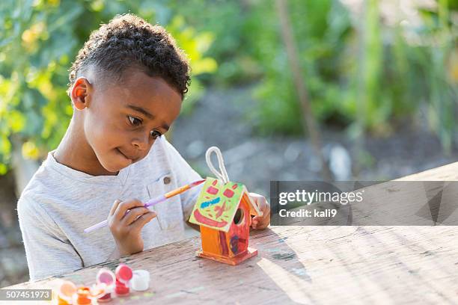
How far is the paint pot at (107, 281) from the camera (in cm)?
153.0
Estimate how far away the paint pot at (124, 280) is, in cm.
152.8
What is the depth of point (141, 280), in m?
1.53
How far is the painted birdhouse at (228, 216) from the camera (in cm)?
162.1
